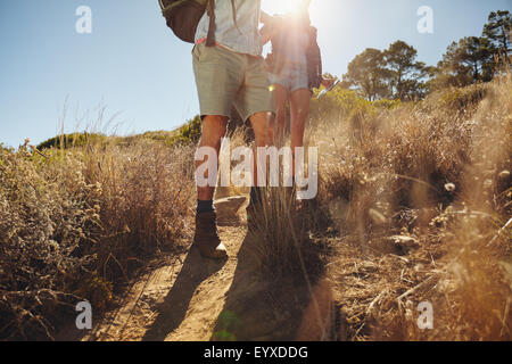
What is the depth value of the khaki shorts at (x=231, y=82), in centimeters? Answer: Approximately 146.0 cm.
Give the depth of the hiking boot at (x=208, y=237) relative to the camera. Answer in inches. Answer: The camera is 56.7 in from the hiking boot at (x=208, y=237).
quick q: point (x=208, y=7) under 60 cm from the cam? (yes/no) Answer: No.
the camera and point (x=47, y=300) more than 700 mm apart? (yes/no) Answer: Yes.
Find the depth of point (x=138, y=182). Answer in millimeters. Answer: The depth is 1621 mm.
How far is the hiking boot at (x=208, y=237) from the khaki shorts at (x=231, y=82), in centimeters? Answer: ~69.7 cm
